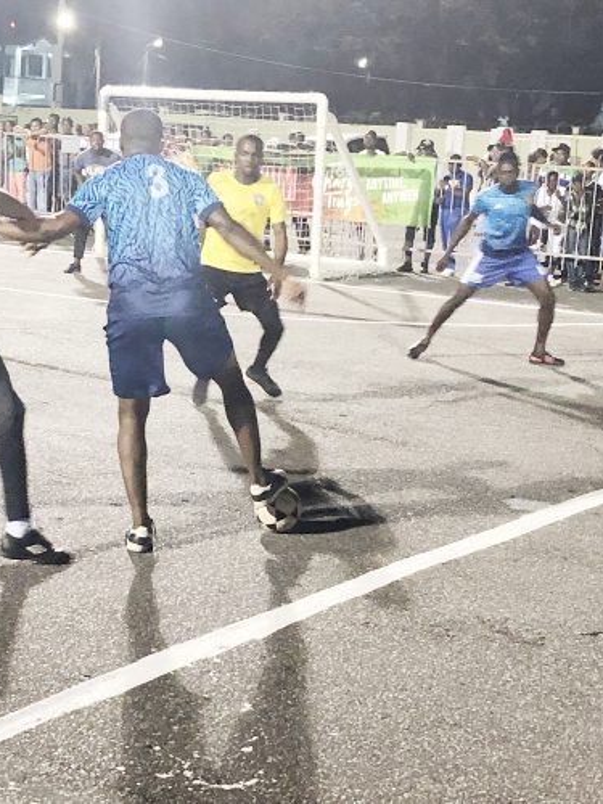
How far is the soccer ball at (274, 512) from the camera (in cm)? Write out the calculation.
Endpoints: (253, 508), (301, 508)
Real span ≈ 22.2 cm
Span in the image = 301 - 253 = 48 px
Focal length ≈ 1470 px
Depth = focal length × real span / span in the image = 1470 × 22.2 / 48 = 679.9 cm
